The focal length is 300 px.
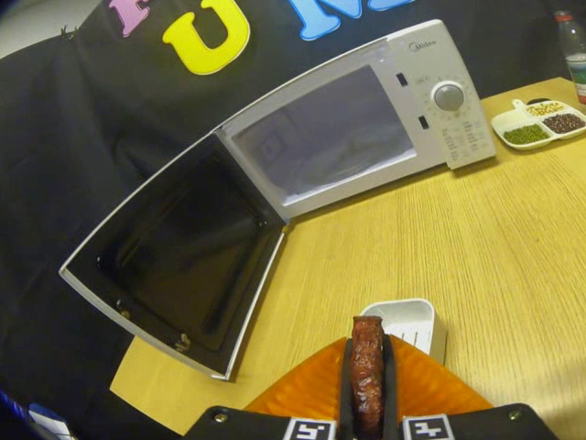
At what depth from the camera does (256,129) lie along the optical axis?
0.473 metres

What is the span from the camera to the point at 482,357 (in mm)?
187

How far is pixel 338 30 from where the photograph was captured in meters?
0.621

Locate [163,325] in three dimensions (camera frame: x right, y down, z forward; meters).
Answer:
(-0.150, 0.128, 0.290)

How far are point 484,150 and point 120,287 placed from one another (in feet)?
1.606

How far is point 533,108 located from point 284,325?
0.594 meters

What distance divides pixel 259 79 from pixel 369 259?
68.7 centimetres

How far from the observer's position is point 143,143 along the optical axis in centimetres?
101.1

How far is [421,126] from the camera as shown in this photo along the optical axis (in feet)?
1.212

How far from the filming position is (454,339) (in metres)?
0.218

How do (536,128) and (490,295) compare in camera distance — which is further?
(536,128)

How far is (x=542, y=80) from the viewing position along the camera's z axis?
48.9cm

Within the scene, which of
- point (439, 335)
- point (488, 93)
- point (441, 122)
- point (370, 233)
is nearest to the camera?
point (439, 335)

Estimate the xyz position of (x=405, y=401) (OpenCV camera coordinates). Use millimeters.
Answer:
(32, 70, 77)

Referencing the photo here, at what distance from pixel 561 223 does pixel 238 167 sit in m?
0.489

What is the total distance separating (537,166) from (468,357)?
0.308 metres

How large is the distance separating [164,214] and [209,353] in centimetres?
20.0

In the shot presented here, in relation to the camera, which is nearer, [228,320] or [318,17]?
[228,320]

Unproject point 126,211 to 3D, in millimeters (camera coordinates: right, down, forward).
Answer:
(-195, -11, 308)

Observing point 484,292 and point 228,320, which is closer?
point 484,292

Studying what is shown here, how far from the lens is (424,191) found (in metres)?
0.415

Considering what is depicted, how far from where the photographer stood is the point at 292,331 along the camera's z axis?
1.170 feet

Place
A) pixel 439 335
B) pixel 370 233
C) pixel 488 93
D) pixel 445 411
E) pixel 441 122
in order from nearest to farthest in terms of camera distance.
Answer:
pixel 445 411
pixel 439 335
pixel 441 122
pixel 370 233
pixel 488 93
